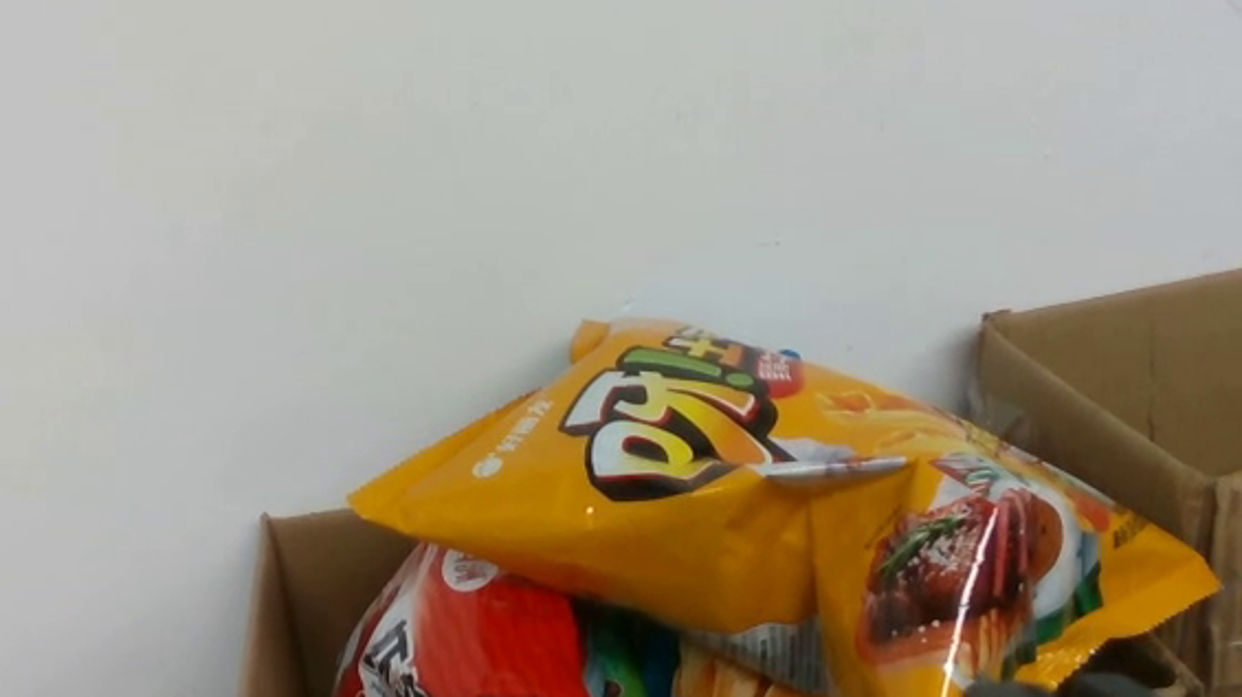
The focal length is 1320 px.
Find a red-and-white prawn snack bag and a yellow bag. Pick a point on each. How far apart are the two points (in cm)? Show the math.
Red-and-white prawn snack bag: at (458, 636), depth ≈ 45.2 cm
Yellow bag: at (706, 482), depth ≈ 41.4 cm
Gap in the image plane ≈ 9.6 cm
Depth gap = 45.2 − 41.4 = 3.8 cm
Distance = √(gap in the image plane² + depth gap²) = √(9.6² + 3.8²) = 10.3 cm
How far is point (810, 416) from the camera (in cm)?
46.0
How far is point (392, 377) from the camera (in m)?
0.572
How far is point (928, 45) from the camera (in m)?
0.563
